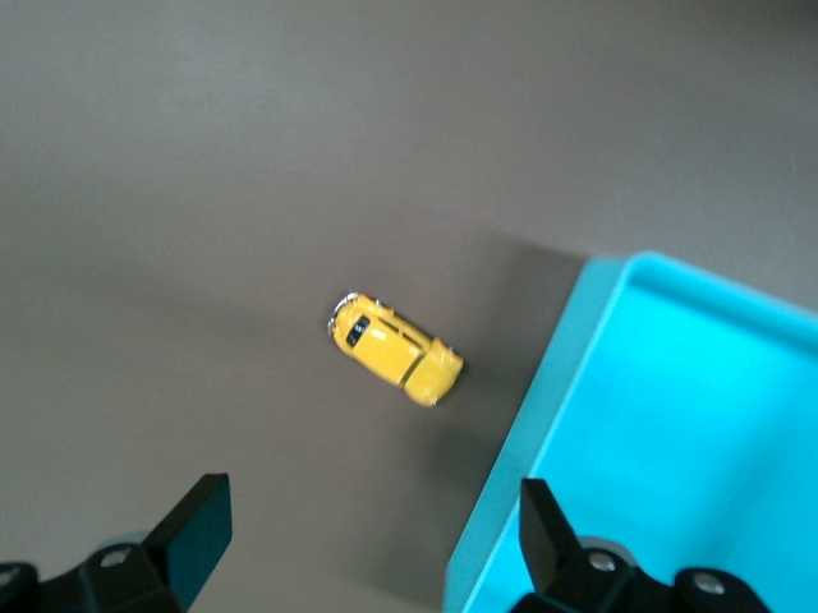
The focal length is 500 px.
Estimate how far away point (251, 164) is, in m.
0.380
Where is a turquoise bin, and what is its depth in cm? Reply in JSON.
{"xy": [666, 422], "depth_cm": 40.5}
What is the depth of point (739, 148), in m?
0.367
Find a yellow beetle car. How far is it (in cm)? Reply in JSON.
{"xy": [367, 331], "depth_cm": 36.7}
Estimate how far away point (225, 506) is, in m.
0.148
